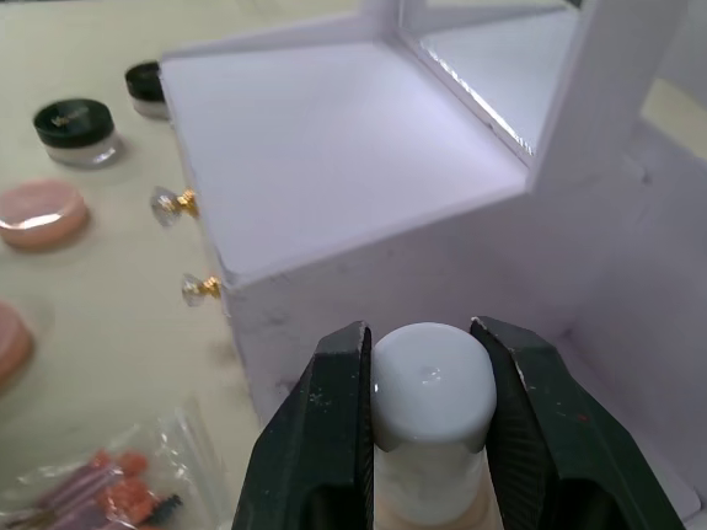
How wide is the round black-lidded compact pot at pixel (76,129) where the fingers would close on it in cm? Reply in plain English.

Approximately 5.1 centimeters.

